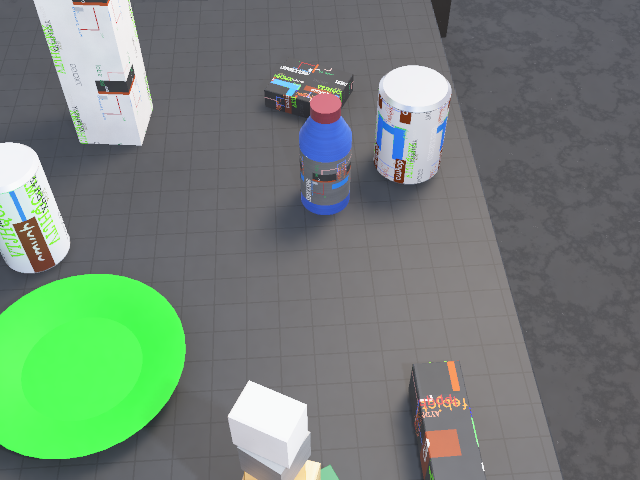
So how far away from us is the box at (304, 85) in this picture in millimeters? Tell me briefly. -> 912 mm from the camera.
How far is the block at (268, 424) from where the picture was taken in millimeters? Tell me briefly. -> Approximately 454 mm.
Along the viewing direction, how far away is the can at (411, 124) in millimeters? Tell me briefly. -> Looks like 772 mm.
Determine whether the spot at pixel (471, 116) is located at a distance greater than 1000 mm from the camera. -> Yes.
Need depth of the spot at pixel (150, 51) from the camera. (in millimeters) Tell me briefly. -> Estimated at 999 mm.
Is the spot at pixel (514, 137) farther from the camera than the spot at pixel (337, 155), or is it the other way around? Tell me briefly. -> The spot at pixel (514, 137), by depth.
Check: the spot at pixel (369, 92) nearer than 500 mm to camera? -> No.
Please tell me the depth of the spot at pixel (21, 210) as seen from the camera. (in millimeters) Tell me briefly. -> Somewhere near 696 mm.
